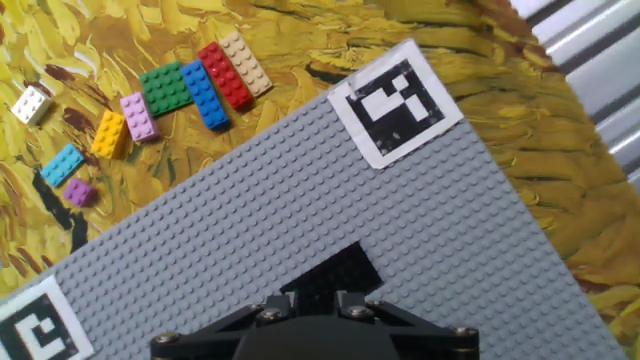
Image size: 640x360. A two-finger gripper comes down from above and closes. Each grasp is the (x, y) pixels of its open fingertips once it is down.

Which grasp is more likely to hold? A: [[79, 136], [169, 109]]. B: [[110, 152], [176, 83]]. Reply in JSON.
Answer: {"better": "A", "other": "finger_hits_object"}

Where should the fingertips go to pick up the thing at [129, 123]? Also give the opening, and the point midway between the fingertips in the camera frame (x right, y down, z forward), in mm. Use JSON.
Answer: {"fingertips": [[85, 144], [164, 115]], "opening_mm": 62, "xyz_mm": [-142, -33, 325]}

